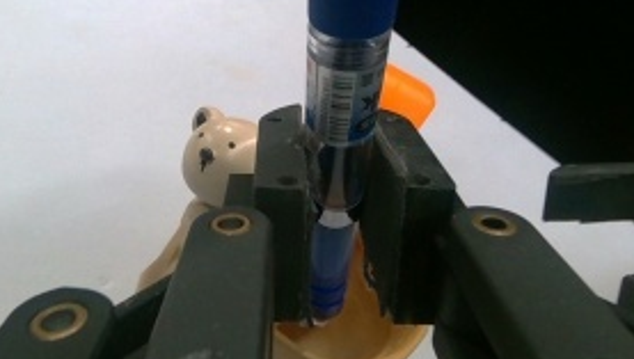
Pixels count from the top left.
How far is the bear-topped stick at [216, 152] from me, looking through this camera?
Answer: Approximately 12.5 cm.
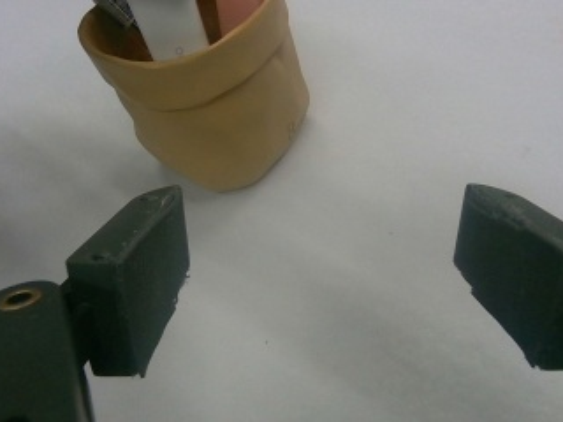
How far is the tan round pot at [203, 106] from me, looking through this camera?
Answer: Approximately 14.1 cm.
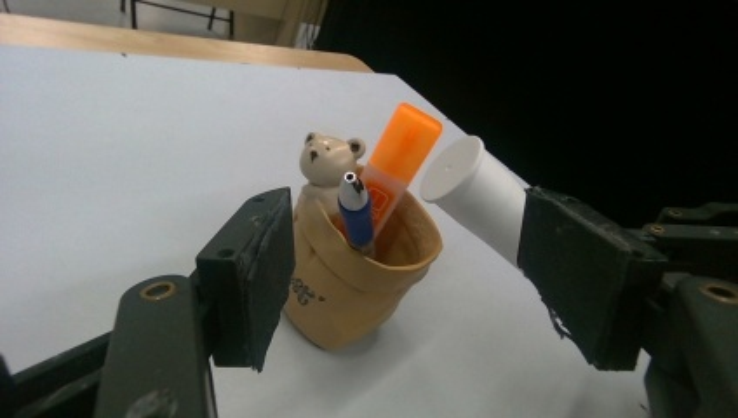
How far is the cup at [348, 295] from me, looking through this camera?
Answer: Approximately 18.3 cm.
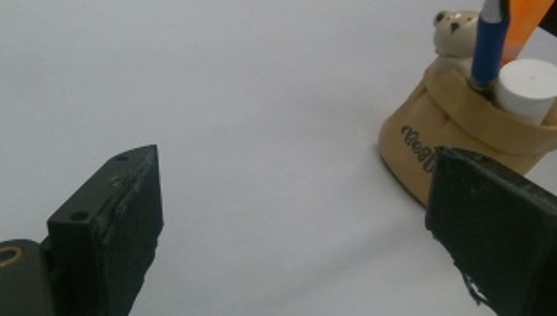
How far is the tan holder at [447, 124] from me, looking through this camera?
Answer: Approximately 21.2 cm.
